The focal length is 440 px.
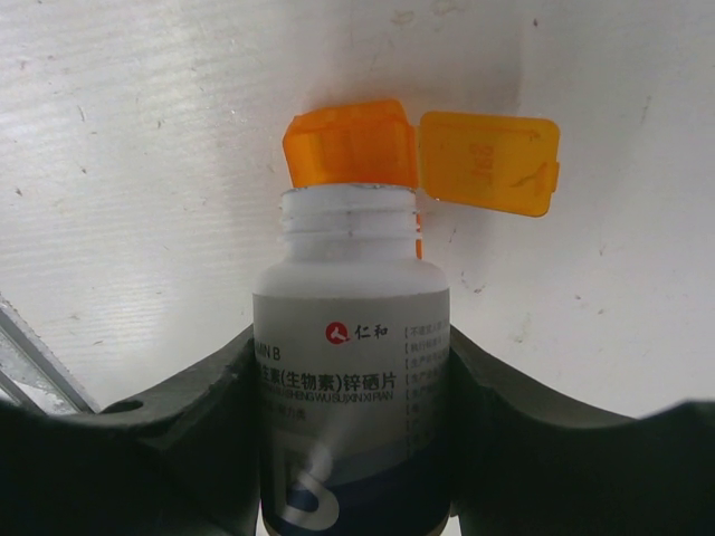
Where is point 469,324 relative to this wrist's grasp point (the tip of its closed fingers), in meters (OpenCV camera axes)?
(0.055, 0.008, 0.060)

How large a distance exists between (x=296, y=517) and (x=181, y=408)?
0.04m

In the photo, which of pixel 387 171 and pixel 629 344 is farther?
pixel 629 344

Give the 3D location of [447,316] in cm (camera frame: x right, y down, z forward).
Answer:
(2.2, 1.1, 10.9)

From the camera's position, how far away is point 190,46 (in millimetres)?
132

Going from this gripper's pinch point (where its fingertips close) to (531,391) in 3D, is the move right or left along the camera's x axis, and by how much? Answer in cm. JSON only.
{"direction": "right", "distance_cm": 3.4}

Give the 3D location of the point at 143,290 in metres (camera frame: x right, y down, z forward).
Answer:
(-0.097, 0.009, 0.194)

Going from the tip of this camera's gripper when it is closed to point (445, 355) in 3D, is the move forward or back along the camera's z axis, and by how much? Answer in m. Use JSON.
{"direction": "back", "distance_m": 0.043}

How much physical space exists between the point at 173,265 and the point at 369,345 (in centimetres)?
12.5

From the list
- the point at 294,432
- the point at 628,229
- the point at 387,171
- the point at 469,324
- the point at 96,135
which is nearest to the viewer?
the point at 294,432

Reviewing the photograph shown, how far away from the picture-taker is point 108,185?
6.34 inches

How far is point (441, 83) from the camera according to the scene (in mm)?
140

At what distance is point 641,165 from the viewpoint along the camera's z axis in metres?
0.16

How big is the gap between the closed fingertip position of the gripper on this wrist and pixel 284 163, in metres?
0.06

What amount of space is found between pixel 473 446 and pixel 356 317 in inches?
1.38

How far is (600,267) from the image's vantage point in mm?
188

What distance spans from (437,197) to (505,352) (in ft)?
0.39

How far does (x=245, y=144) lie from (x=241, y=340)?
2.89 inches

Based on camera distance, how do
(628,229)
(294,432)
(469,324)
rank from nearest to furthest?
(294,432), (628,229), (469,324)

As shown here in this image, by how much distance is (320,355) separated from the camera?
3.63 inches

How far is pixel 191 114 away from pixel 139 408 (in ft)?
0.35

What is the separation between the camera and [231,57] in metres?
0.13

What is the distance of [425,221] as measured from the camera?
0.566 feet

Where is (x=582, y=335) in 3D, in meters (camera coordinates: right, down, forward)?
(0.111, 0.032, 0.215)

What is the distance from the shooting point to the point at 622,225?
0.571 ft

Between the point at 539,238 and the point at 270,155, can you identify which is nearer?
the point at 270,155

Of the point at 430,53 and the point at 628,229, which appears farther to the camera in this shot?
the point at 628,229
